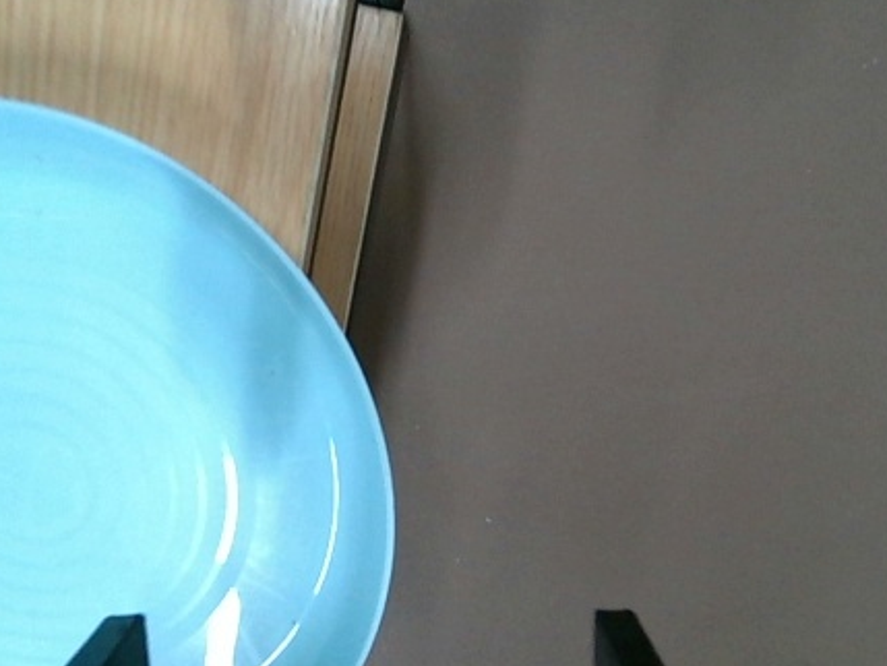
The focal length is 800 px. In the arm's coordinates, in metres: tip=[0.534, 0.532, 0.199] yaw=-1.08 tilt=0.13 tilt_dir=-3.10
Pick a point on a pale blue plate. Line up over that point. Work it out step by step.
Pale blue plate: pixel (58, 398)
Spot straight below the gripper: (382, 576)
Gap right in the image ≈ -0.079 m
Gap up in the image ≈ 0.038 m
Image right, in the arm's axes = (cos(yaw), sin(yaw)) = (cos(-1.08), sin(-1.08)) = (0.471, -0.882)
Image up, in the arm's axes = (-sin(yaw), cos(yaw)) = (0.882, 0.471)
Move = gap right × image right + gap up × image up = -0.079 × (0.471, -0.882) + 0.038 × (0.882, 0.471) = (-0.004, 0.088) m
New position = tip + move = (0.534, 0.532) + (-0.004, 0.088) = (0.530, 0.620) m
Length of the move = √((-0.004)² + 0.088²) = 0.088 m
Lined up before the move (within 0.02 m)? 0.088 ≥ 0.02, so no
